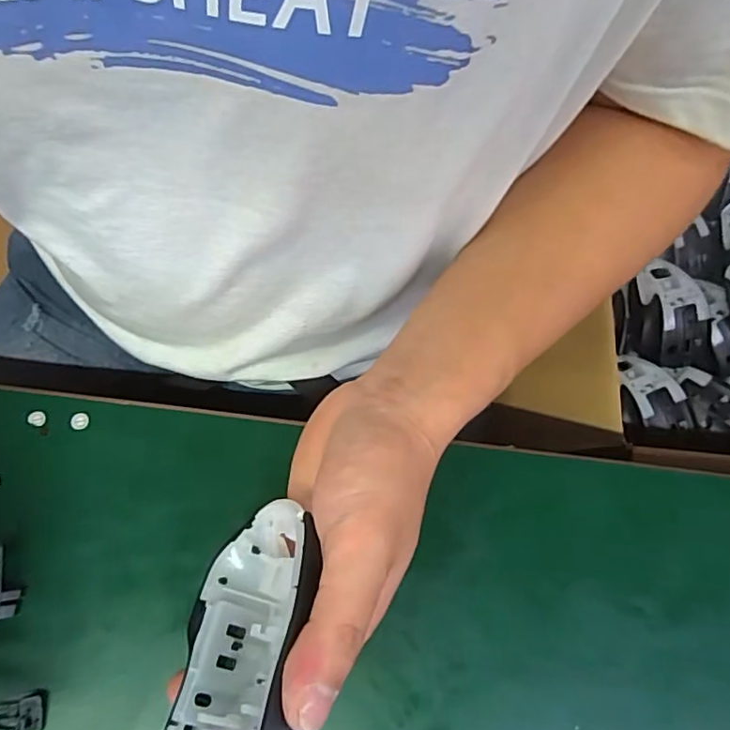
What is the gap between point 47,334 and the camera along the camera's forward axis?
48.7 centimetres

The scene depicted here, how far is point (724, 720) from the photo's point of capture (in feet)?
1.016

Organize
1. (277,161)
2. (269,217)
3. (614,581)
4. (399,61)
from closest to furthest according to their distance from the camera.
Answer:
(399,61) < (277,161) < (269,217) < (614,581)

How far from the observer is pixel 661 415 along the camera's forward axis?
1.871 feet

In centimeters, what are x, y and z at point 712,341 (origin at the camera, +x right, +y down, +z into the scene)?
(37.3, -2.5, 63.6)

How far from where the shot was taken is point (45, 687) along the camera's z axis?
0.294m

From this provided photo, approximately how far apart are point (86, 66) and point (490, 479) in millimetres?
296

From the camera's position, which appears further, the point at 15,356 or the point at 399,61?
the point at 15,356

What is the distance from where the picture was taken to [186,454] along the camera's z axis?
35.0 cm

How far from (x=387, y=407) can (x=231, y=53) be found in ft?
0.487

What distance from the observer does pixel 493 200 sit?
295 mm

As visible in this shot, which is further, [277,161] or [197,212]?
[197,212]

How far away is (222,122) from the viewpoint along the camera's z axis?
0.767 ft

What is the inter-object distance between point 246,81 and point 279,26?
0.027 metres

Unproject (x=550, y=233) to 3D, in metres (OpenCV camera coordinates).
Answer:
(0.092, -0.066, 0.296)

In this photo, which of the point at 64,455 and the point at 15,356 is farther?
the point at 15,356

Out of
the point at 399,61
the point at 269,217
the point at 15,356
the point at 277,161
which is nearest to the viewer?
the point at 399,61

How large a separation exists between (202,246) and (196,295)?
39 millimetres

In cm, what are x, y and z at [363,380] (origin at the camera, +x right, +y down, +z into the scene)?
(-0.2, 0.8, 28.1)

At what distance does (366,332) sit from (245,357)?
83 millimetres

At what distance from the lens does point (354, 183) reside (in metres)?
0.247

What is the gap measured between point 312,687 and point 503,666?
0.165m

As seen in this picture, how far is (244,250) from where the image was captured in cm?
29.9
